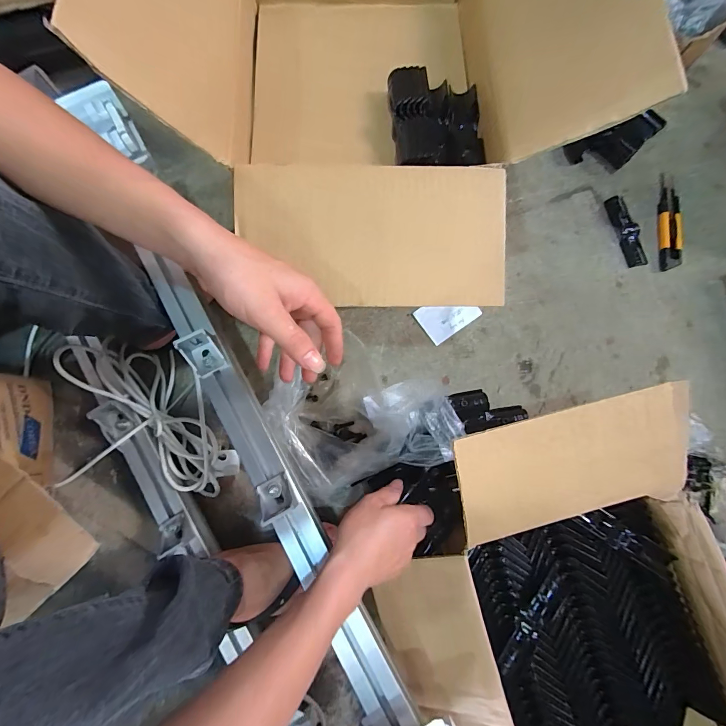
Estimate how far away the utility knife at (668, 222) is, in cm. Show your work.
Opposite edges: (664, 174), (668, 270)
True size parallel to the image plane ≈ 16.6 cm
Size in pixels = sqrt((668 - 664)^2 + (270 - 174)^2) = 96 px
Focal length ≈ 370 px
Distance = focal length * true size / size in pixels = 370 * 16.6 / 96 = 64.0 cm
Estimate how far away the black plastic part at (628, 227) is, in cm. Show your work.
Opposite edges: (613, 196), (641, 266)
True size parallel to the image plane ≈ 13.0 cm
Size in pixels = sqrt((641 - 613)^2 + (266 - 196)^2) = 75 px
Distance = focal length * true size / size in pixels = 370 * 13.0 / 75 = 64.1 cm
